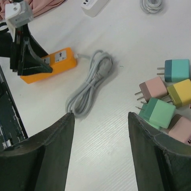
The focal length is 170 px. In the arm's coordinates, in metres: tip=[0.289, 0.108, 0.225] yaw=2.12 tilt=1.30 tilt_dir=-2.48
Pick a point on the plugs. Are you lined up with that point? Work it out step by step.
Plugs: pixel (181, 93)
Spot straight below the gripper: (142, 144)
Gap right in the image: about 0.082 m
Gap up in the image: about 0.082 m
Image right, in the arm's axes = (cos(yaw), sin(yaw)) = (cos(2.12), sin(2.12)) = (-0.522, 0.853)
Image up, in the arm's axes = (-sin(yaw), cos(yaw)) = (-0.853, -0.522)
Move = gap right * image right + gap up * image up = 0.082 * (-0.522, 0.853) + 0.082 * (-0.853, -0.522) = (-0.113, 0.027) m
New position = tip + move = (0.289, 0.108) + (-0.113, 0.027) = (0.176, 0.135) m
Distance to move = sqrt((-0.113)^2 + 0.027^2) = 0.116 m
Lined up (within 0.02 m)? 0.116 >= 0.02, so no
